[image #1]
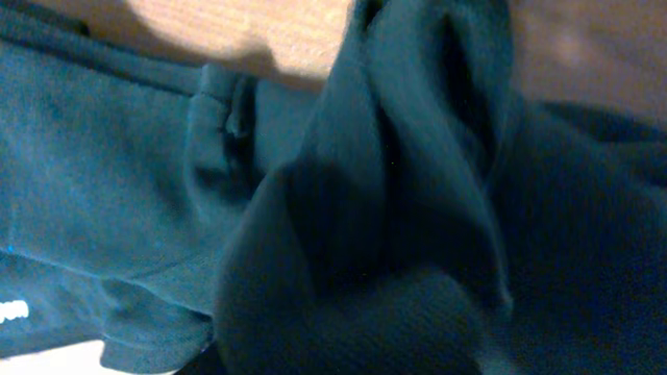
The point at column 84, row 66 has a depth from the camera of 5.4 in.
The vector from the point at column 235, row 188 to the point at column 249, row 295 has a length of 2.4 in.
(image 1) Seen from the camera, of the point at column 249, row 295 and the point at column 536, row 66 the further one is the point at column 536, row 66.
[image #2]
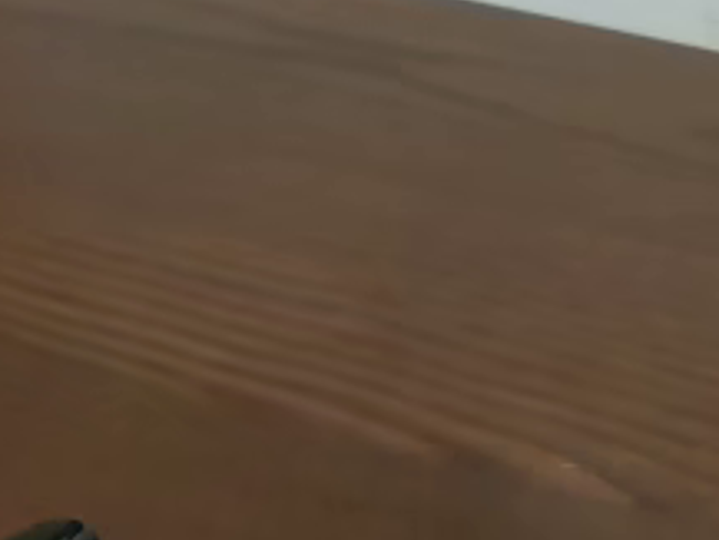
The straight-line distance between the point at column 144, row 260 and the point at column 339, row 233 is 2.8 in.
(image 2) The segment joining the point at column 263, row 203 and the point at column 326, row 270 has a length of 2.0 in.
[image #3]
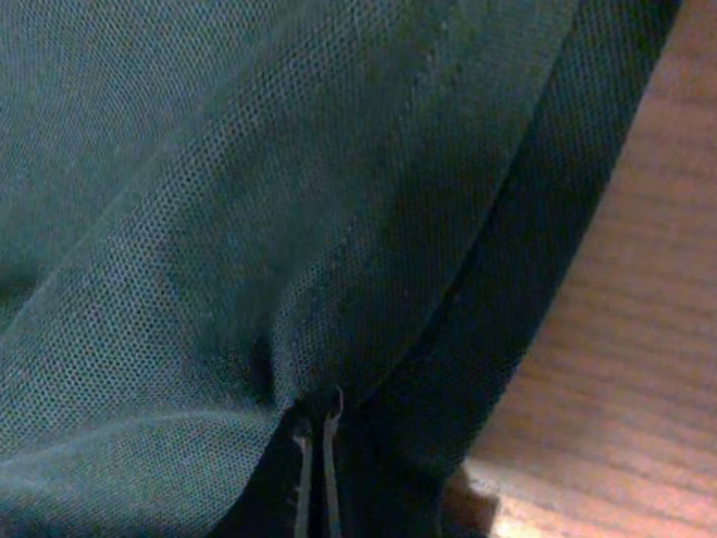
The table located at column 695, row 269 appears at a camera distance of 3.2 in.
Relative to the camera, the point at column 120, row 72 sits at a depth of 3.5 in.
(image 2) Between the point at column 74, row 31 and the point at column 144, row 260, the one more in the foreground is the point at column 144, row 260.
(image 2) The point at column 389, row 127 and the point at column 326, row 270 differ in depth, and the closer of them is the point at column 326, row 270.
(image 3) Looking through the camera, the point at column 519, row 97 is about 3.1 in away.
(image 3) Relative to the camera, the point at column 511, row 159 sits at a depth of 3.2 in.
